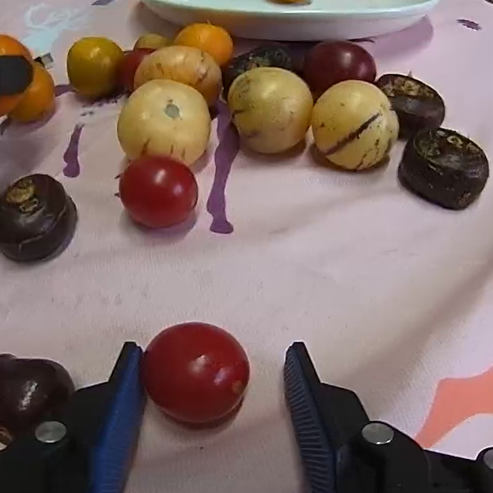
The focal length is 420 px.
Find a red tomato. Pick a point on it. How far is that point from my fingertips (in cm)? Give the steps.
Where the fingertips would meet: pixel (219, 364), depth ≈ 12.9 cm
Red tomato: pixel (197, 373), depth ≈ 10.6 cm
Forward = object depth − fingertip depth = 10.6 − 12.9 = -2.3 cm
Right of the fingertips ≈ -0.6 cm
Down from the fingertips ≈ -0.4 cm
Total distance = √(forward² + right² + down²) = √((-2.3)² + (-0.6)² + (-0.4)²) = 2.4 cm
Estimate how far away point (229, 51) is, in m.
0.220
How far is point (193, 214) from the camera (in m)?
0.173
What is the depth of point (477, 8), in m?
0.326
